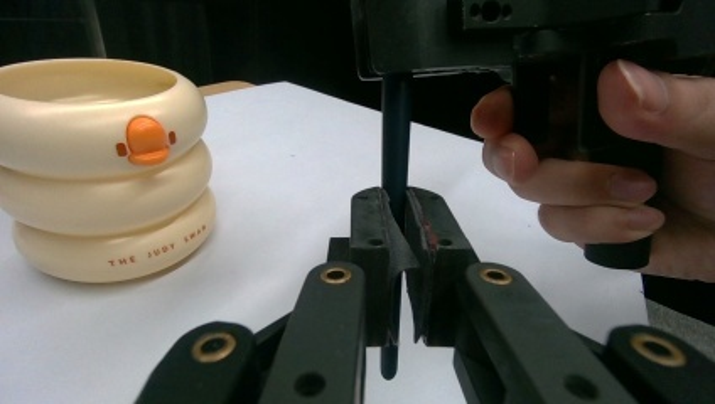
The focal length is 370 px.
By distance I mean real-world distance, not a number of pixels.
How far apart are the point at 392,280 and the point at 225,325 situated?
0.112 feet

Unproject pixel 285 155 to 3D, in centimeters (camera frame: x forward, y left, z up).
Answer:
(35.9, 7.1, 4.6)

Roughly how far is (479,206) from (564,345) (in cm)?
28.5

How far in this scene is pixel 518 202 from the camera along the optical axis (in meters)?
0.343

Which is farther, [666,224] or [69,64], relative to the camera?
[69,64]

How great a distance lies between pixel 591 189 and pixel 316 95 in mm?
454

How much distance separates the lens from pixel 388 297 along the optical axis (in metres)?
0.080

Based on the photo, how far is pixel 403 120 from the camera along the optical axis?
3.66 inches

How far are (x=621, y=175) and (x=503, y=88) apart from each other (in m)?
0.053

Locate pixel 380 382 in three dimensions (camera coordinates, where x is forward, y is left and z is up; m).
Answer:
(0.174, -0.011, -0.086)

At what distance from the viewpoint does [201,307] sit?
19.6 centimetres

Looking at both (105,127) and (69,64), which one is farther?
(69,64)

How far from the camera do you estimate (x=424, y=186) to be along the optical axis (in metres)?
0.347

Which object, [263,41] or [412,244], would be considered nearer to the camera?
[412,244]

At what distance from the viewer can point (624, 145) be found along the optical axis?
0.456ft

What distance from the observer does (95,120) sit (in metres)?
0.153

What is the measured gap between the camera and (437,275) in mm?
81

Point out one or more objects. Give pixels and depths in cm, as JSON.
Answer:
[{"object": "holder", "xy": [103, 169], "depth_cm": 16.0}, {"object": "dark handle", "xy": [397, 137], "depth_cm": 9.5}]
